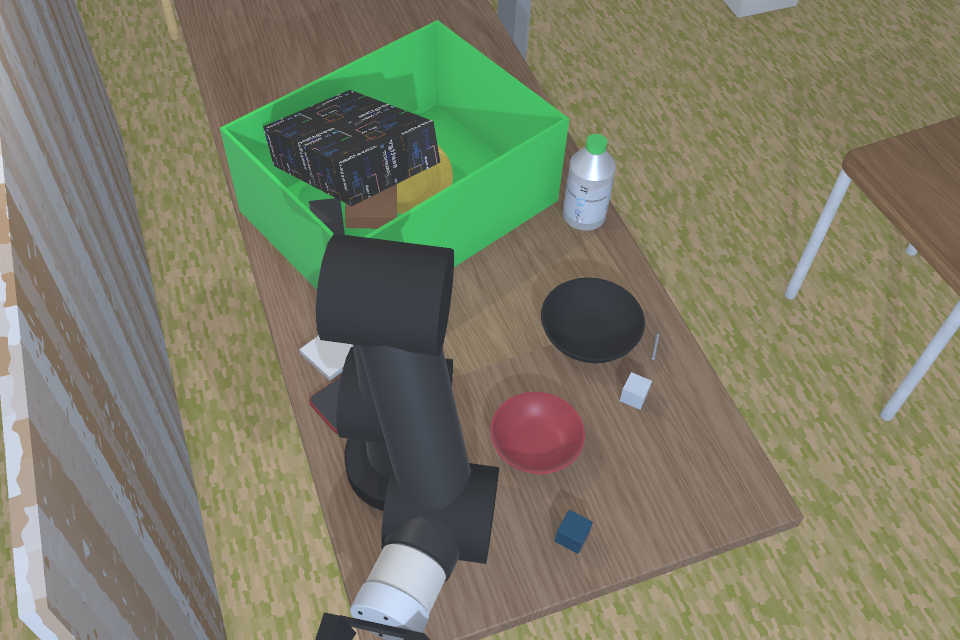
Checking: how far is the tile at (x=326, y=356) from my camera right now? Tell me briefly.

Maybe 1.32 m.

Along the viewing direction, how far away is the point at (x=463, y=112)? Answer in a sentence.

It's 1.60 m away.

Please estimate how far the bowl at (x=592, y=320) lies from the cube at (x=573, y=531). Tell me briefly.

Close to 0.34 m.

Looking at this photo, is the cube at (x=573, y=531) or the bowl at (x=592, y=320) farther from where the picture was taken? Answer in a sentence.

The bowl is the farther one.

